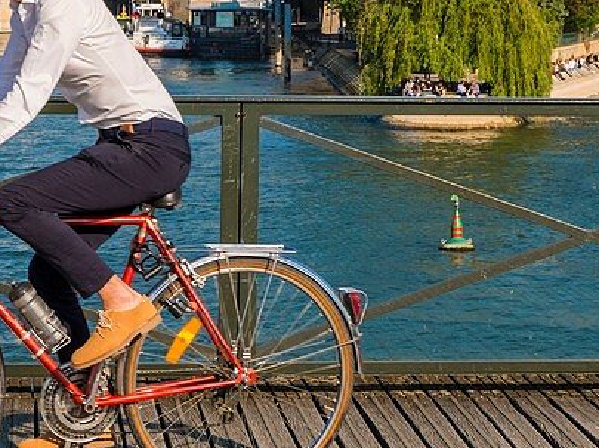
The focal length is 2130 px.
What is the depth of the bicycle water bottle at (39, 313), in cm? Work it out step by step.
Endpoints: (14, 284), (64, 348)
Physical span ≈ 18.6 cm
Span in the image = √((64 − 14)² + (348 − 284)²) = 81 px
Distance = focal length × physical span / span in the image = 2130 × 18.6 / 81 = 489.1 cm
